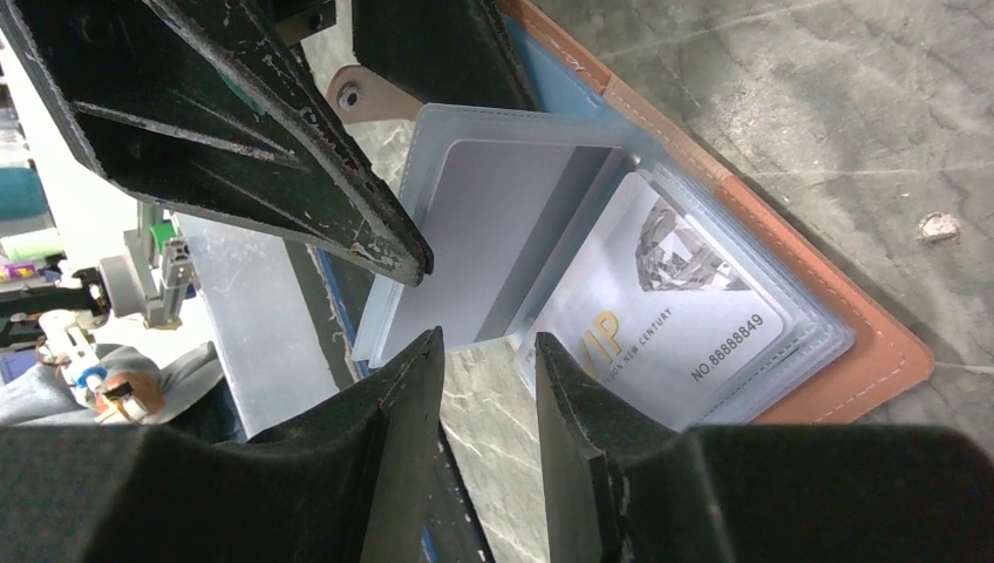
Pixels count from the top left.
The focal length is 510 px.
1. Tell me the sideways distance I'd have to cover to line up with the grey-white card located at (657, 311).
Right: 1.8 in
